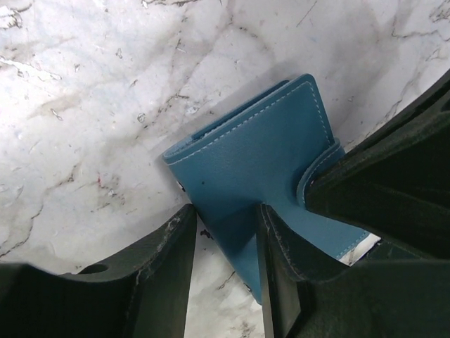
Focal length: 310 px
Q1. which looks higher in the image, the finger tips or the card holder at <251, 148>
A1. the card holder at <251, 148>

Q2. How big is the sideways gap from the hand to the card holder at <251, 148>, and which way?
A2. 1.1 centimeters to the right

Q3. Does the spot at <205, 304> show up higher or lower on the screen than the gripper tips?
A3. lower

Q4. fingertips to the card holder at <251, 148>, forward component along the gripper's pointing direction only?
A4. roughly 1.6 centimeters

